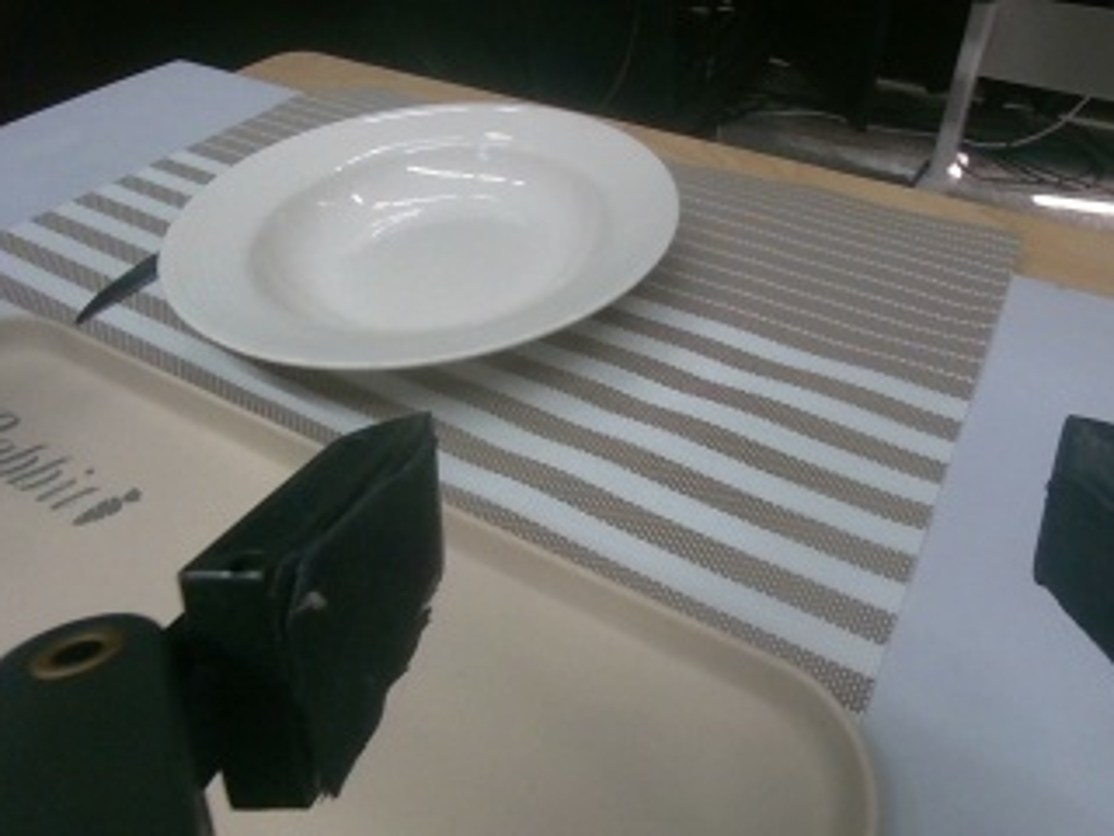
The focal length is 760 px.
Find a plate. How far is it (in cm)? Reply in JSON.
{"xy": [422, 235], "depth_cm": 36.0}
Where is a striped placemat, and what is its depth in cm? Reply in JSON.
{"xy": [708, 444], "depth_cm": 27.2}
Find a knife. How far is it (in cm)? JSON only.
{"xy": [134, 280], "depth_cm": 34.3}
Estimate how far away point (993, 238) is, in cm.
38.2
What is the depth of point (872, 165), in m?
1.765
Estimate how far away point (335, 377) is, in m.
0.298
